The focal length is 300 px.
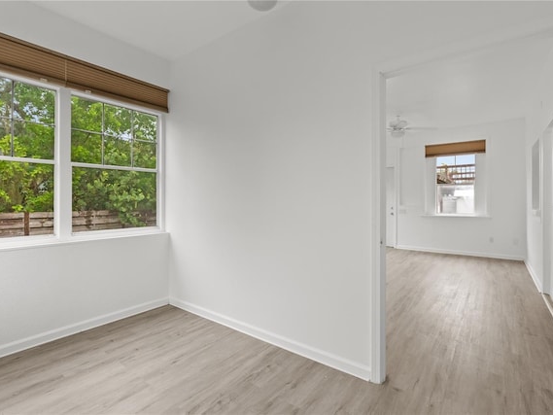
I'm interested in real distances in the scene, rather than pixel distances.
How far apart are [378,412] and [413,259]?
196 inches

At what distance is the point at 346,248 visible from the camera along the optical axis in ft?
7.37

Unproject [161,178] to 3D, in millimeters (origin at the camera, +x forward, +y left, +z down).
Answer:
(3672, 1394, -353)

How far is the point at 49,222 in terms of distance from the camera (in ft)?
9.18

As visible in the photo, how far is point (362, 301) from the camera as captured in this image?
7.12 feet

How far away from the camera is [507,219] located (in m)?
6.13

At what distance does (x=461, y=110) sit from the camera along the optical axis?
17.6ft

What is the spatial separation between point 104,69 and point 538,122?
5.53 metres

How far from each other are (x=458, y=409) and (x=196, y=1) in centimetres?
348

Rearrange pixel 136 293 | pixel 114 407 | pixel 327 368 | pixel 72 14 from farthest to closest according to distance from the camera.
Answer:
pixel 136 293, pixel 72 14, pixel 327 368, pixel 114 407

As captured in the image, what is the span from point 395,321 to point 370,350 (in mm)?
1150

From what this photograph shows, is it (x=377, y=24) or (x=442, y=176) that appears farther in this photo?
(x=442, y=176)

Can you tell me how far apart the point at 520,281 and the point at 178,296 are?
4.91 metres

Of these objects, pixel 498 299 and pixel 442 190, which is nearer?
pixel 498 299

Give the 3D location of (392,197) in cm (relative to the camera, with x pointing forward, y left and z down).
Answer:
(784, -300, -25)

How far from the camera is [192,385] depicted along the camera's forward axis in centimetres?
206

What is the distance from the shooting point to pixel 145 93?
11.1 ft

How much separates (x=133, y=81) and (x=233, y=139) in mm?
1355

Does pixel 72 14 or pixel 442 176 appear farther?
pixel 442 176

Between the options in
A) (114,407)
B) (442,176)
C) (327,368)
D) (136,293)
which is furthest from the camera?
(442,176)

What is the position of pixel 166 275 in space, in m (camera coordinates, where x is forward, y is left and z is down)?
(3.62, 1.32, 0.82)

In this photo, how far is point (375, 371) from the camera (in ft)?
6.81

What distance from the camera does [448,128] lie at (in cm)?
678
